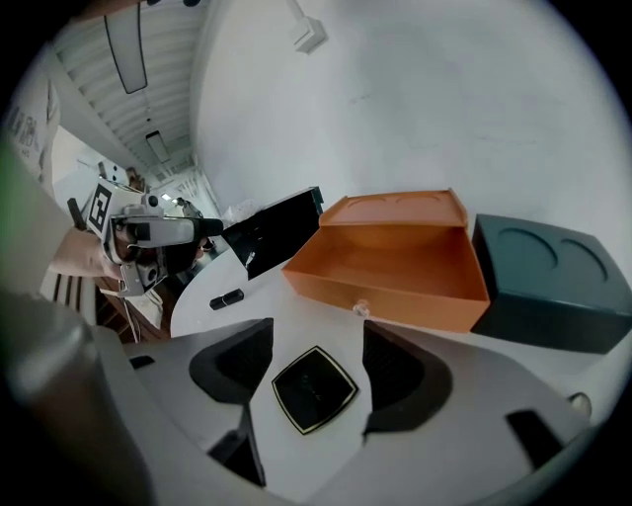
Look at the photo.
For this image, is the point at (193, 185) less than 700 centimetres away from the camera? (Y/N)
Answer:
Y
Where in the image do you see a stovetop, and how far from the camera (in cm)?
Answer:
I can't spot any stovetop.
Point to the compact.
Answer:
(314, 390)
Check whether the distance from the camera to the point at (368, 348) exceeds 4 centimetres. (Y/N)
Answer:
Y
